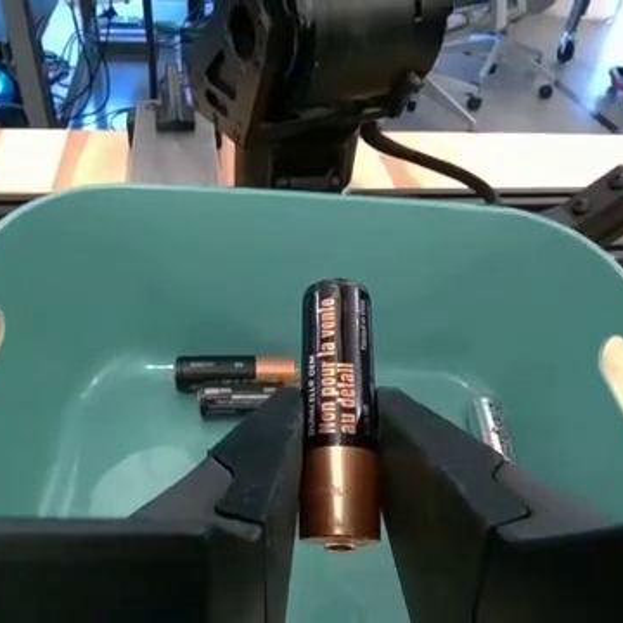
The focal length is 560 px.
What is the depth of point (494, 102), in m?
2.53
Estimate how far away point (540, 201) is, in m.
0.33
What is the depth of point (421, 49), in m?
0.21
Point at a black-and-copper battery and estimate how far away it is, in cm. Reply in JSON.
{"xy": [341, 504], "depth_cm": 8.7}
